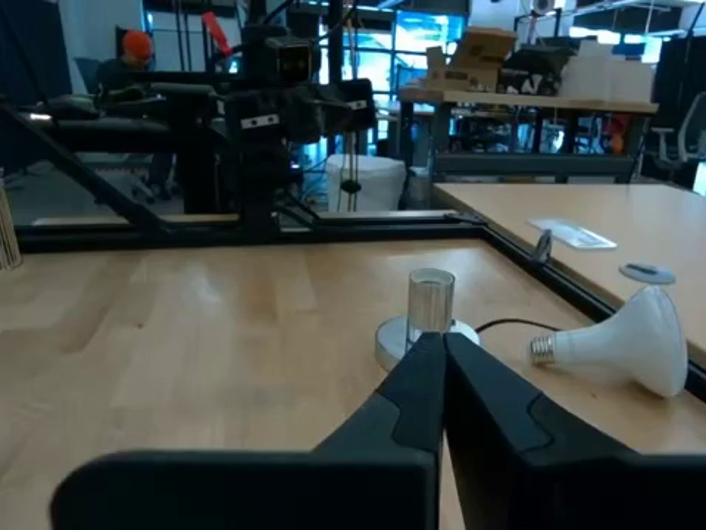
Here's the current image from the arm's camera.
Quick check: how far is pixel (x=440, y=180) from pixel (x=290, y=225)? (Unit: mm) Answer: approx. 819 millimetres
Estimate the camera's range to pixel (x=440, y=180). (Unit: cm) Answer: approx. 148.1 centimetres
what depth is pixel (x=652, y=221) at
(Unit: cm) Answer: approx. 94.8 centimetres
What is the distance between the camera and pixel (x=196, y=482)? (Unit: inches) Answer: approx. 1.5 inches
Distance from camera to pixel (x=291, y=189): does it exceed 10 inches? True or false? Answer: true
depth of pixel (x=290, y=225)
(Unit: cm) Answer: approx. 77.9 centimetres
